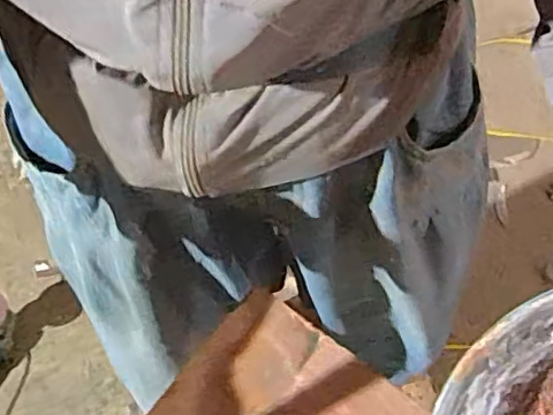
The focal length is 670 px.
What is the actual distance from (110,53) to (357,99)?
0.145 m

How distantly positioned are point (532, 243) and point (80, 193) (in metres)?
1.044

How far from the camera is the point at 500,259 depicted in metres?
1.229

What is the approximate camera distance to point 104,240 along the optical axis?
54.3 centimetres

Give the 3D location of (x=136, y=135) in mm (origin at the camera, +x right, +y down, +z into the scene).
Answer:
(-76, -38, 394)

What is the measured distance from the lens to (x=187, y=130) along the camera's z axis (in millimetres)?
392

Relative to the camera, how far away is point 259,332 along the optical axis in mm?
463

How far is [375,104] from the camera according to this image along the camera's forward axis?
16.21 inches

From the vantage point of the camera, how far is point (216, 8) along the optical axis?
0.983 ft

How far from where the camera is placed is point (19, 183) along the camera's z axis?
1481 millimetres

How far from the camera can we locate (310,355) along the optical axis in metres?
0.454

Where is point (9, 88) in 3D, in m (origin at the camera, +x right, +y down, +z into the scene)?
(-0.182, -0.079, 0.502)

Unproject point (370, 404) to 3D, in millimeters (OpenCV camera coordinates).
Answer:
(64, 134, 435)

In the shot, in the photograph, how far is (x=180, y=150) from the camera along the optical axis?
398mm

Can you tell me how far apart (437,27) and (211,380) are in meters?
0.272

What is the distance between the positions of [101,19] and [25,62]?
123 mm

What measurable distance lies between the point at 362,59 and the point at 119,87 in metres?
0.137
